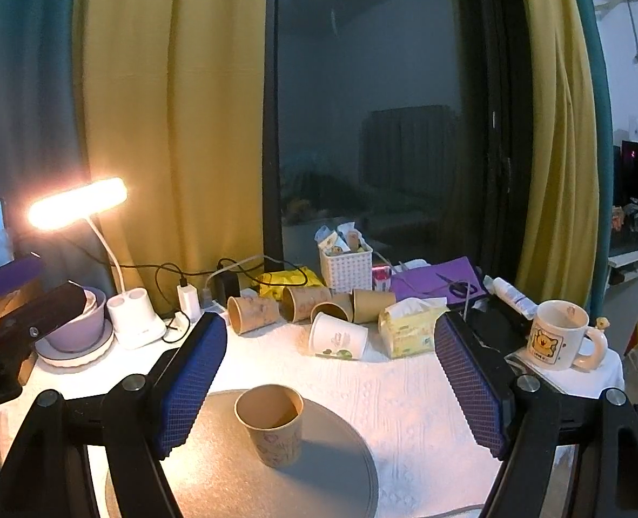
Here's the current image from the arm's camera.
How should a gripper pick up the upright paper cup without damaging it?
Squeeze gently around its sides.
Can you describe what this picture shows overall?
Two black gripper arms reach over a white-covered table with paper cups, a glowing lamp, a mug and assorted clutter, in front of a dark window with yellow and blue curtains.
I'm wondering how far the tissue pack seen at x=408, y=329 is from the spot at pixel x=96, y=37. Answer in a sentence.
The estimated distance from the tissue pack seen at x=408, y=329 to the spot at pixel x=96, y=37 is 71.4 centimeters.
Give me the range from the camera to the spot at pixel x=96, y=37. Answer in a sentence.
In camera coordinates, the spot at pixel x=96, y=37 has a depth of 36.6 centimeters.
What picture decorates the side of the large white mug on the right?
It has a cartoon animal face, like an orange-brown bear, printed on it.
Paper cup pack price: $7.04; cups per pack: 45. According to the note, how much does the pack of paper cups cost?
The pack of paper cups costs $7.04.
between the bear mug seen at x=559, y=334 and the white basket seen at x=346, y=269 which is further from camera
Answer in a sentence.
Given the bear mug seen at x=559, y=334 and the white basket seen at x=346, y=269, the farther one from the lens is the white basket.
